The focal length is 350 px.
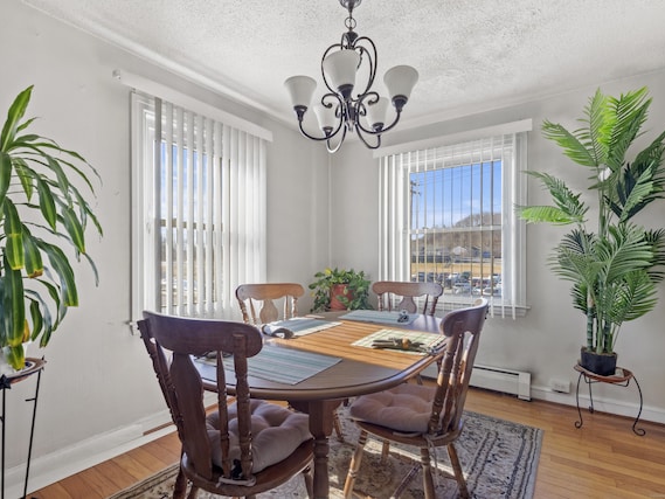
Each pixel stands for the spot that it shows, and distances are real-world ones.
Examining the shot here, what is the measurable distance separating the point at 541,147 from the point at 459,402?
2.32 meters

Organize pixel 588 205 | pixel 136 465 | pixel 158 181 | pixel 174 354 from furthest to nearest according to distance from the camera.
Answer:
pixel 588 205, pixel 158 181, pixel 136 465, pixel 174 354

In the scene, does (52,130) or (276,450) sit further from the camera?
(52,130)

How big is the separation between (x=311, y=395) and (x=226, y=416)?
26cm

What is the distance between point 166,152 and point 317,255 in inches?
75.0

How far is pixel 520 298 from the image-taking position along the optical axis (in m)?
2.92

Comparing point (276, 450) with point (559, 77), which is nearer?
point (276, 450)

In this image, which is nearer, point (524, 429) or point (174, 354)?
point (174, 354)

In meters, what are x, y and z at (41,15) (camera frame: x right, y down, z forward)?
(-1.53, -1.23, 1.78)

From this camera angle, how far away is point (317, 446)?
1183mm

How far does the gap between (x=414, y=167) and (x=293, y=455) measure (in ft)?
9.24

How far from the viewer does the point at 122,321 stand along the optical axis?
2.10 meters

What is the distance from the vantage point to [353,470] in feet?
5.11

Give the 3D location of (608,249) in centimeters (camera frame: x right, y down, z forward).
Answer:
(177, 0, 235)

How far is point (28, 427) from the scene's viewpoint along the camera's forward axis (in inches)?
67.3

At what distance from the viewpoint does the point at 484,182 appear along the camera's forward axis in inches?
122

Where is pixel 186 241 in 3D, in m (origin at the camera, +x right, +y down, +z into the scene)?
(-1.03, -0.06, 2.41)

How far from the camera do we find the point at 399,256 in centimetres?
349

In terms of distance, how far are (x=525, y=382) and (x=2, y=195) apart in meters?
3.37

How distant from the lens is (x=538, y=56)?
2327 millimetres

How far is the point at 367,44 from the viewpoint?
216 centimetres

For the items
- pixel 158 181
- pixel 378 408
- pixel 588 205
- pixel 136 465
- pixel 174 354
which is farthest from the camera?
pixel 588 205

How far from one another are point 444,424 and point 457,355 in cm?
30
